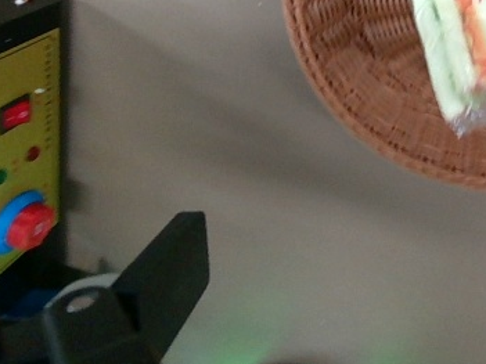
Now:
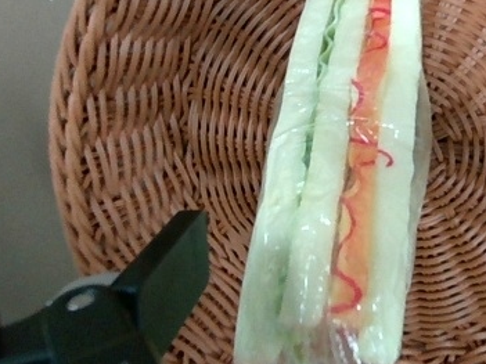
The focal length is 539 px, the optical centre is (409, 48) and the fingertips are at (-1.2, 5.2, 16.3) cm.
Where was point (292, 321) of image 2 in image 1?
[462, 89]
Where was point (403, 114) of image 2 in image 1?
out of view
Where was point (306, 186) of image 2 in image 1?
[442, 28]
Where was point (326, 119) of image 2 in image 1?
out of view
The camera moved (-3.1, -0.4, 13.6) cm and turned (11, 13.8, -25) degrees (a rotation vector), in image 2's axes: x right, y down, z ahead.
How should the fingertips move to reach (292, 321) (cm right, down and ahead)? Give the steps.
Same point in image 1: (462, 89)
Lens distortion: small
With the camera's turn undone = (462, 89) rotated by (-11, -13.8, 25) degrees = (288, 185)
Disparity in y = 185 - 321 = -136 px
Pixels from centre = 185 - 48 = 137 px
Depth = (focal length * move down - pixels from centre * move ahead) / disparity = (539 * (-0.4) - 137 * 13.6) / (-136) = (-215.6 - 1863.2) / (-136) = -2078.8 / (-136) = 15.3 cm
Right of the camera = (x - centre x) * depth / focal length = (292 - 409) * 15.3 / 539 = -3.3 cm
Down from the camera = (y - centre y) * depth / focal length = (321 - 48) * 15.3 / 539 = 7.7 cm
From the fingertips = (right, down, depth) - fingertips = (-3.3, 7.7, 15.3) - (-1.2, 5.2, 16.3) = (-2.1, 2.5, -1.0) cm
Would closing now pinch that exact spot? no
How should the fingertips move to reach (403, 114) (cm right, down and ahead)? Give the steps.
Same point in image 1: out of view, so can't triangulate
Depth by eye ≈ 18.8 cm
Right of the camera = (x - centre x) * depth / focal length = (403 - 409) * 18.8 / 539 = -0.2 cm
Down from the camera = (y - centre y) * depth / focal length = (114 - 48) * 18.8 / 539 = 2.3 cm
From the fingertips = (right, down, depth) - fingertips = (-0.2, 2.3, 18.8) - (-1.2, 5.2, 16.3) = (1.0, -2.9, 2.5) cm
Would closing now pinch that exact spot? no
